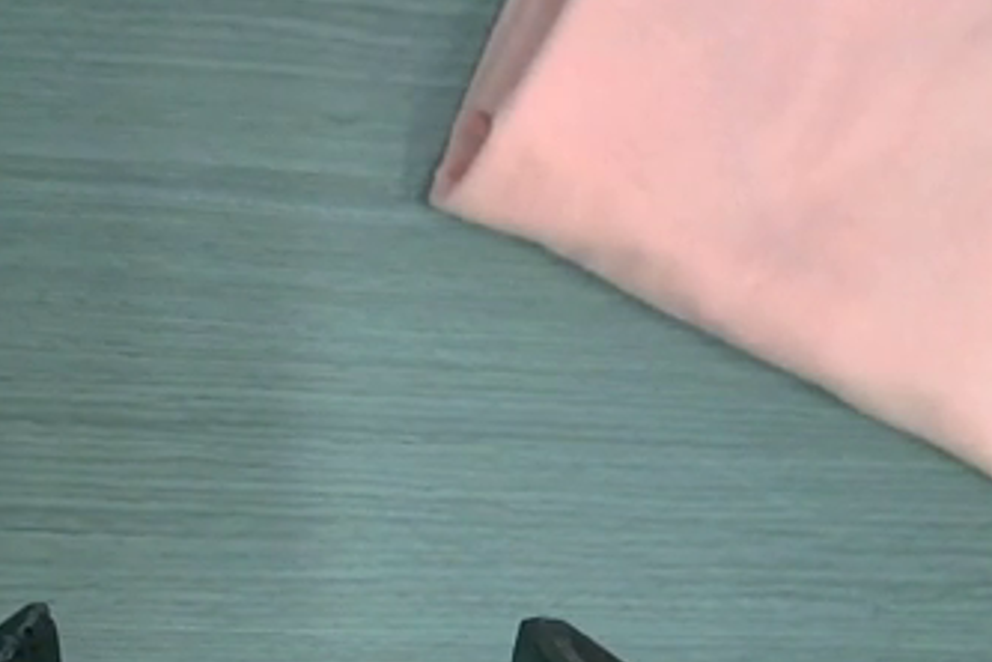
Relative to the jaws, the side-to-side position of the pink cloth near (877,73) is 15.9 cm right.
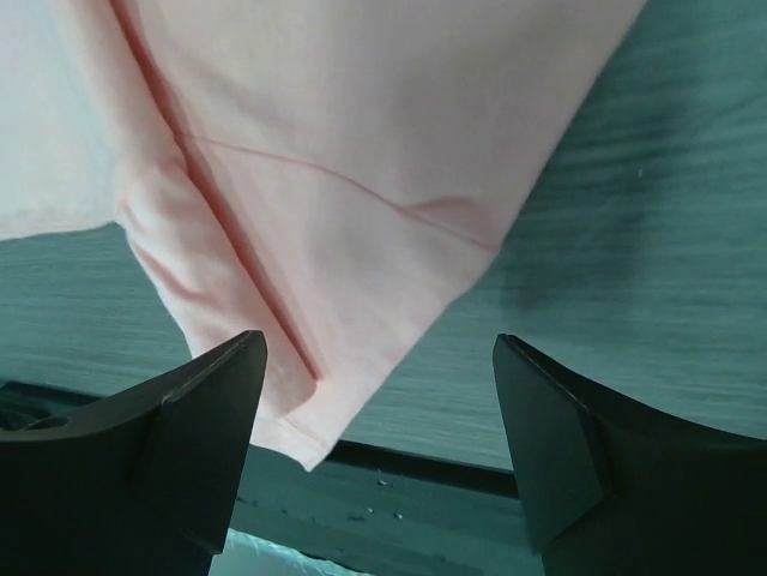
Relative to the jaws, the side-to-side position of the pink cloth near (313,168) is 2.1 cm left.
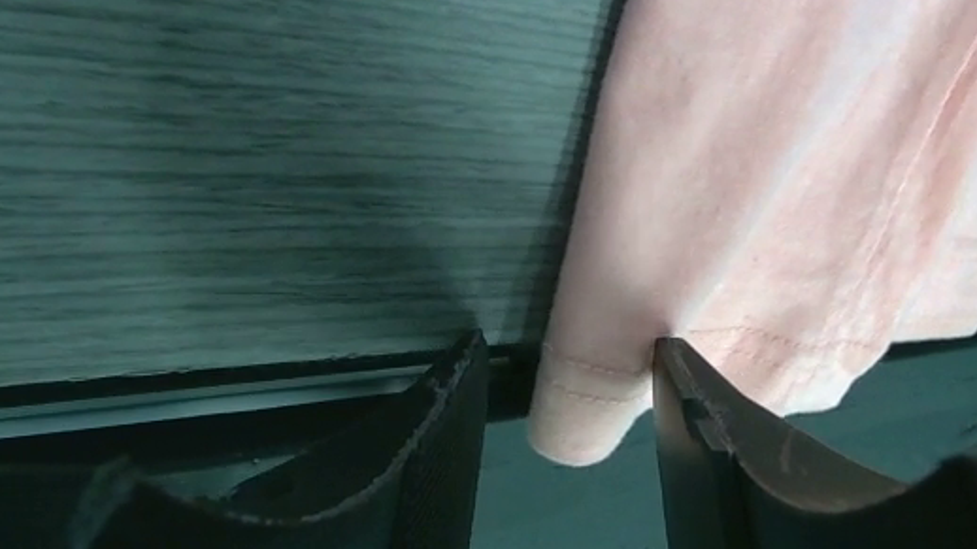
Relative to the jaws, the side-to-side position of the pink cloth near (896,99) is 7.2 cm right.
